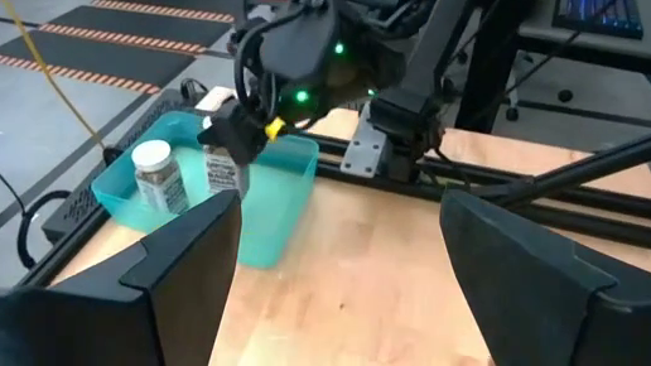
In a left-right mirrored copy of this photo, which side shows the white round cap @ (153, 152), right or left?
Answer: right
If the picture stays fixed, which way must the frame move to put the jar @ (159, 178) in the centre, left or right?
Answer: left
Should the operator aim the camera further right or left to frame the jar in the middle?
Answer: left
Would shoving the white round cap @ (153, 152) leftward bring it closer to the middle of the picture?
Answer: no
